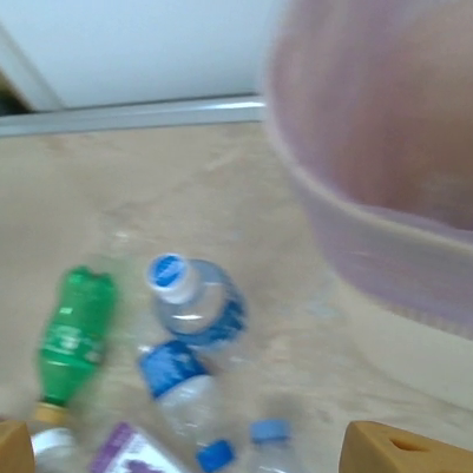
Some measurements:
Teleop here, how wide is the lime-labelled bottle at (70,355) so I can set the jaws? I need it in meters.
Somewhere near 0.060 meters.
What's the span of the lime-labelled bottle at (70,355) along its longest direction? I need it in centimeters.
Maybe 13.9 centimeters.
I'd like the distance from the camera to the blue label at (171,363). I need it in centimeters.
40.6 centimeters, roughly.
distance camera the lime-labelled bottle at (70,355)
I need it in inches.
17.7 inches from the camera.
